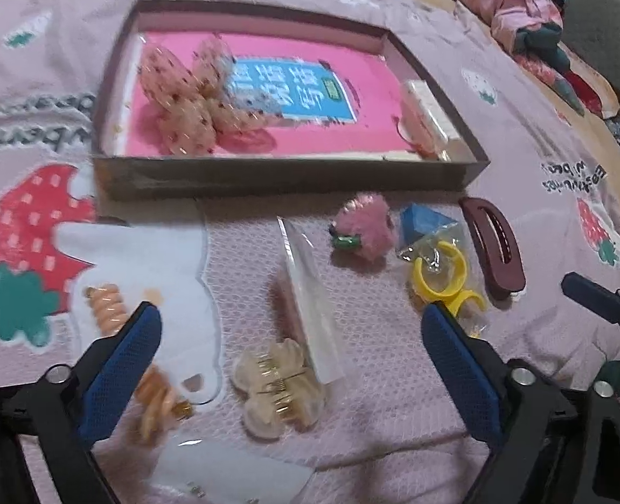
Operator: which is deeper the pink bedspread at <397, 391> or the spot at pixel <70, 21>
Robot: The spot at pixel <70, 21>.
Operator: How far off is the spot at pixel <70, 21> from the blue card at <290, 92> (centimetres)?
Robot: 25.6 centimetres.
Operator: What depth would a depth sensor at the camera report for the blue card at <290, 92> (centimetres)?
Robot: 26.1 centimetres.
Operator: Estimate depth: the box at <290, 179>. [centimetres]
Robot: 19.5 centimetres.
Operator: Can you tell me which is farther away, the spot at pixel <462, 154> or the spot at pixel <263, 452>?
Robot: The spot at pixel <462, 154>.
